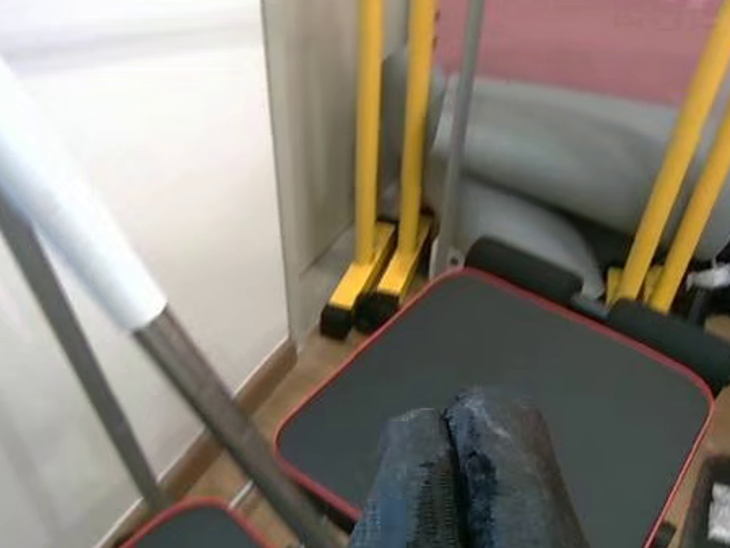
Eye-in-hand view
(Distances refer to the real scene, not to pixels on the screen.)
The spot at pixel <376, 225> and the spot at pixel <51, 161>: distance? about 113.5 centimeters
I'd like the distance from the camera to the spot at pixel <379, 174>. about 130.5 centimeters
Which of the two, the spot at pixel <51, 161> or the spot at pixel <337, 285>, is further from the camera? the spot at pixel <337, 285>
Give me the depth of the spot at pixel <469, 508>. about 7.2 centimeters
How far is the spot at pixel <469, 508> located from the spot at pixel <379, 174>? about 125.3 centimeters
